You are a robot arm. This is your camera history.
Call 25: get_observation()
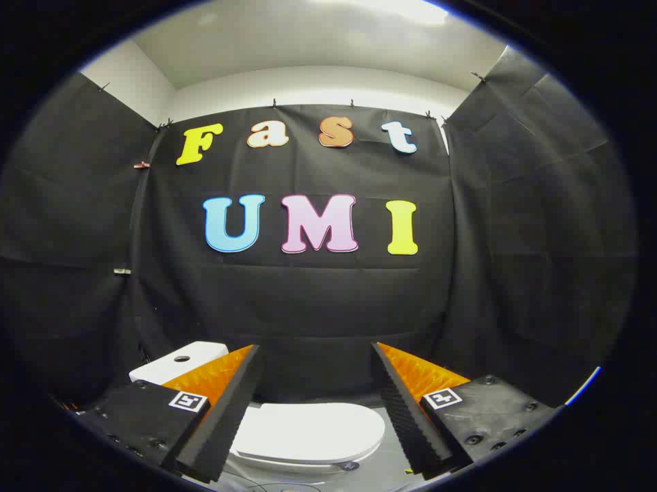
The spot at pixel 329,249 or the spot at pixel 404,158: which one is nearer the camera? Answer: The spot at pixel 329,249
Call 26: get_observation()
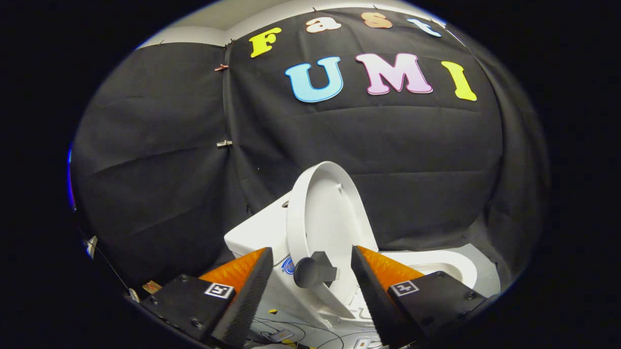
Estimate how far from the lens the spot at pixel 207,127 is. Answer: ~762 millimetres
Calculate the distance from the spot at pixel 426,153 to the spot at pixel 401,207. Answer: ~331 millimetres
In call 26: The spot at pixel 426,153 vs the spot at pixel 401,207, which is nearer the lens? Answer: The spot at pixel 426,153
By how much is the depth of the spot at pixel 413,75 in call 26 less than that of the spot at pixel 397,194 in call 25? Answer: 577 millimetres
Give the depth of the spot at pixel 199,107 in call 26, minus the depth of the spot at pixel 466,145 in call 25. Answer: -347 millimetres
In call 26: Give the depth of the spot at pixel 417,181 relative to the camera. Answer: ~670 millimetres
